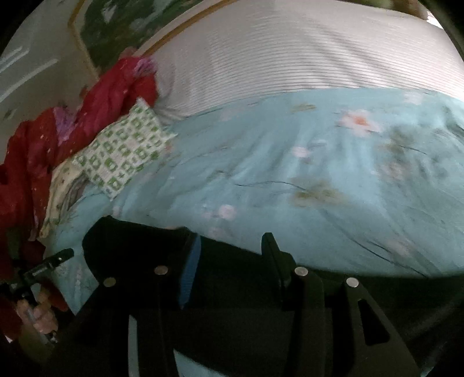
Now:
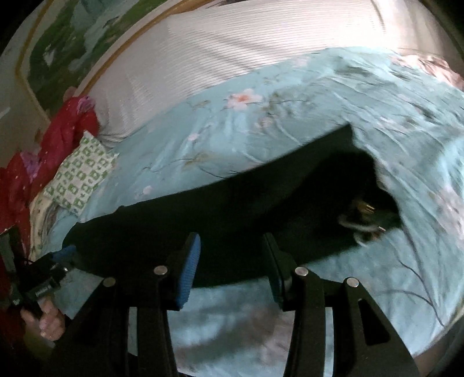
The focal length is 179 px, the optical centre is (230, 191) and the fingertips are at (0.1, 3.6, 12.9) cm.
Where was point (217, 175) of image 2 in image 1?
[354, 238]
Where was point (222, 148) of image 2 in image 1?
[350, 190]
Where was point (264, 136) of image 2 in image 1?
[400, 194]
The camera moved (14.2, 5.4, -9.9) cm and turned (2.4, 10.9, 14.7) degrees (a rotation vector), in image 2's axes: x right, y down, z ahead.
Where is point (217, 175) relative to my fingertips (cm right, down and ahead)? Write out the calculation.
In image 1: (354, 238)
Lens distortion: too large to triangulate
Depth: about 29.1 cm
Right of the camera = (x - centre x) * depth / focal length = (217 - 230) * 29.1 / 179 = -2.1 cm
Down from the camera = (y - centre y) * depth / focal length = (175 - 191) * 29.1 / 179 = -2.6 cm
From the fingertips = (right, down, depth) - fingertips = (-2.1, -2.6, 29.1) - (0.1, 3.6, 12.9) = (-2.2, -6.2, 16.2) cm
Between the fingers? no
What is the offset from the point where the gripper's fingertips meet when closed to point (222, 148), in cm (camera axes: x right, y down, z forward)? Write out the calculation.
In image 1: (350, 190)
Lens distortion: too large to triangulate
Depth: about 34.2 cm
Right of the camera = (x - centre x) * depth / focal length = (222 - 230) * 34.2 / 179 = -1.5 cm
Down from the camera = (y - centre y) * depth / focal length = (148 - 191) * 34.2 / 179 = -8.2 cm
From the fingertips = (right, down, depth) - fingertips = (-1.5, -8.2, 34.2) - (0.1, 3.6, 12.9) = (-1.6, -11.8, 21.3) cm
Between the fingers? no
